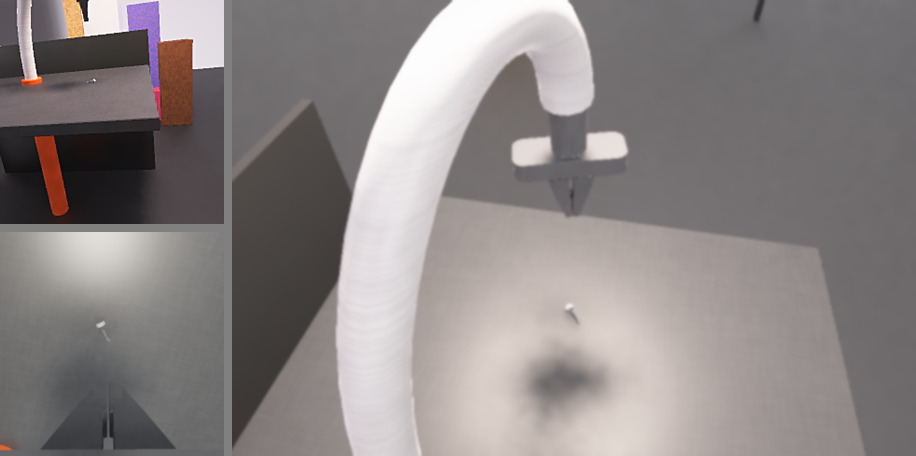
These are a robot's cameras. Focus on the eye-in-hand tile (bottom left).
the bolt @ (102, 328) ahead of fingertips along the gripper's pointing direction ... 21 cm
